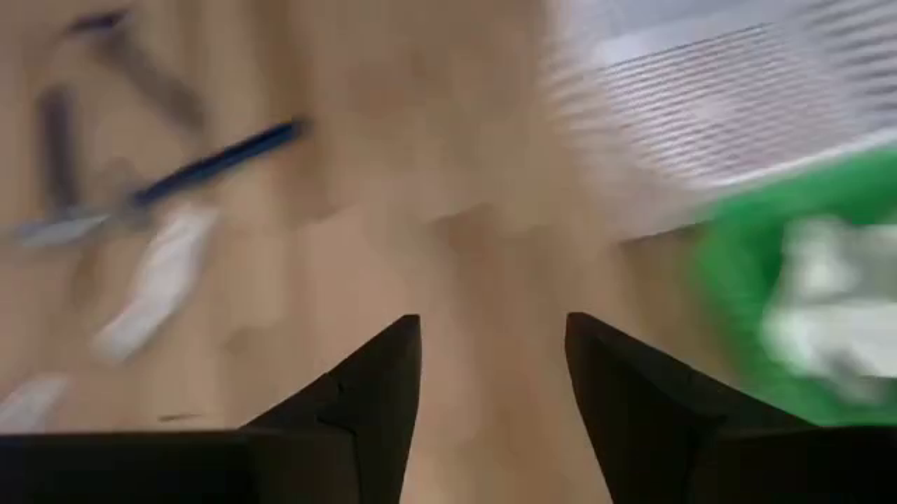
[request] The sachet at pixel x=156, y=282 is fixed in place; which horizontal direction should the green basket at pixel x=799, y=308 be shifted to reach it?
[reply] left
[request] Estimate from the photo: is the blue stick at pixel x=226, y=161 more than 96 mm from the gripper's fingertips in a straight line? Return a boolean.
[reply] True
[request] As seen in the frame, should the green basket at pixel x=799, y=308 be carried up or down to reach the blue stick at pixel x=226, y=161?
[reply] up
